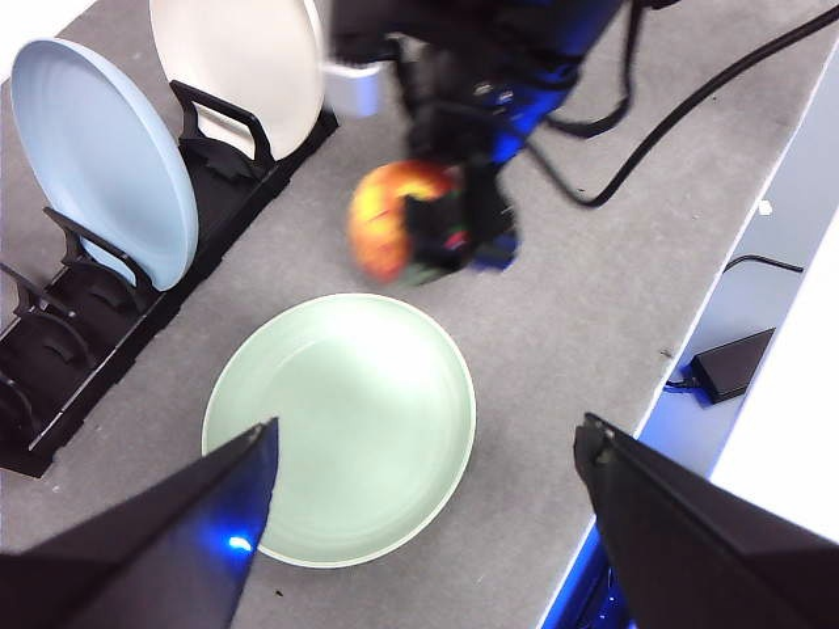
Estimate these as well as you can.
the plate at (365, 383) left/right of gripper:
left
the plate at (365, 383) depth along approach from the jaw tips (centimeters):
29.8
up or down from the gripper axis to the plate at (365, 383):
down
